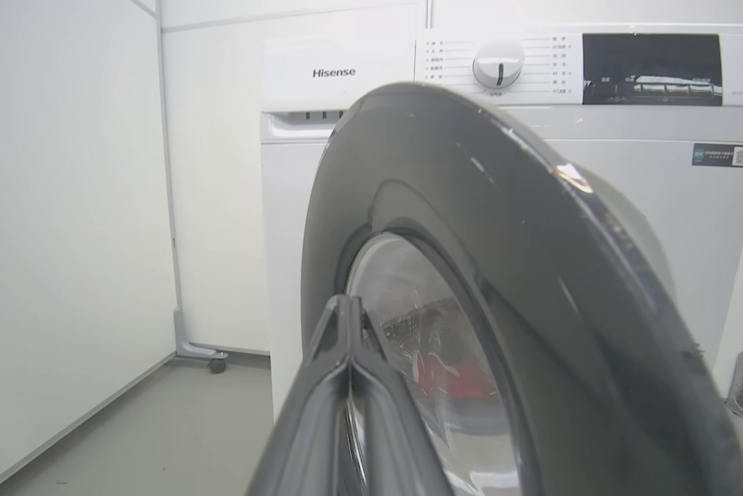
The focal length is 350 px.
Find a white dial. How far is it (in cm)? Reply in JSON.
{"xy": [500, 54], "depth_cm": 36.1}
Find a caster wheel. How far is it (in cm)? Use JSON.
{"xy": [216, 364], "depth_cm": 111.8}
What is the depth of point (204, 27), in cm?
92.8
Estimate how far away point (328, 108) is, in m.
0.424
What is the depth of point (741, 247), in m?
0.360
